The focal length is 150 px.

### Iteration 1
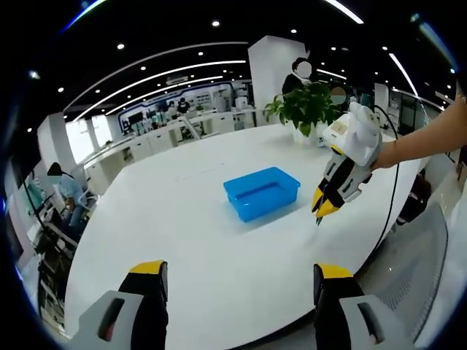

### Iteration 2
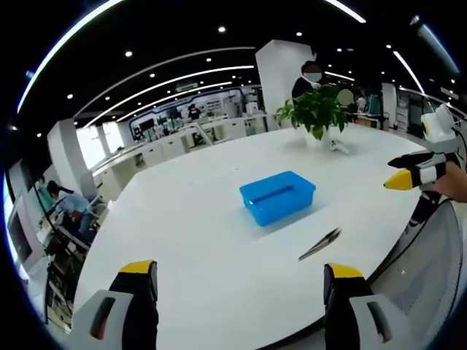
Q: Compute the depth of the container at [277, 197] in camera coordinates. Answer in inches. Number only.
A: 16.9
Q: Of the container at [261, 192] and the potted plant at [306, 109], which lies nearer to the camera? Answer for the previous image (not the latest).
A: container
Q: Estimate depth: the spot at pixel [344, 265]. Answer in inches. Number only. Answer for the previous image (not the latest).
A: 8.5
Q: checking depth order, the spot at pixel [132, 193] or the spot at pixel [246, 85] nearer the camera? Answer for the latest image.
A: spot at pixel [132, 193]
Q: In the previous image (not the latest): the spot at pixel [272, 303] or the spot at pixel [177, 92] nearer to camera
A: spot at pixel [272, 303]
